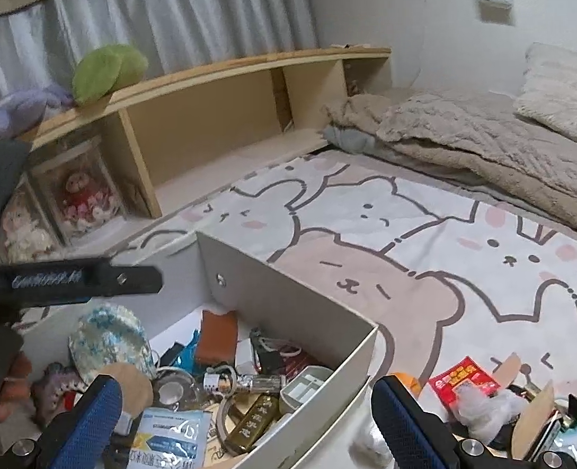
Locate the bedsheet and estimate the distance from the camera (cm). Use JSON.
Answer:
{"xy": [431, 253], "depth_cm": 51.3}

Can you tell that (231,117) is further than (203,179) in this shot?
Yes

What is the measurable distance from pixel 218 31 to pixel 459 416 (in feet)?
3.785

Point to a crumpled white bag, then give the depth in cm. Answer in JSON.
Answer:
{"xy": [489, 409], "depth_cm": 22.4}

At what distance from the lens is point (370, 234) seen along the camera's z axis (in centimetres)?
57.8

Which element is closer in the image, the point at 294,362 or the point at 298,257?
the point at 294,362

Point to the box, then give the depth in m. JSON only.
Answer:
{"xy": [288, 295], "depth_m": 0.321}

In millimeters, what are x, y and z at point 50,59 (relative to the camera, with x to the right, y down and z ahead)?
(-590, -501, 601)

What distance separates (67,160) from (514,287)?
817 millimetres

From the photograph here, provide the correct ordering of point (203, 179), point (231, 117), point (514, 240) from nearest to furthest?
point (514, 240), point (203, 179), point (231, 117)

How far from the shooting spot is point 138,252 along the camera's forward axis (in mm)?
558

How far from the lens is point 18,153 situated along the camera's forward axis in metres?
0.129

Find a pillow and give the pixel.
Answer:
(574, 99)

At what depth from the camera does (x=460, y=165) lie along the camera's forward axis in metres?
0.693

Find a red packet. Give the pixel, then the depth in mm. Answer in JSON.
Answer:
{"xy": [460, 377], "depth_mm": 305}

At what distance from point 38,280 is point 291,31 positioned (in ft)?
4.356

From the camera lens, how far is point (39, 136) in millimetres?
423

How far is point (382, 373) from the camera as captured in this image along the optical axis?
1.102 ft

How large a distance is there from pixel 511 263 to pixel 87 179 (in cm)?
84.9

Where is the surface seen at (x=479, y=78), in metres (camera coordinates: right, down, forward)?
(0.679, -0.573, 0.912)

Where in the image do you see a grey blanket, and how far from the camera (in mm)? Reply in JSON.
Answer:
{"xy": [484, 147], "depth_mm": 659}

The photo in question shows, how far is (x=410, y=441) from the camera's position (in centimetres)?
7.7

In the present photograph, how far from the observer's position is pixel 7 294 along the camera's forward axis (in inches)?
4.06
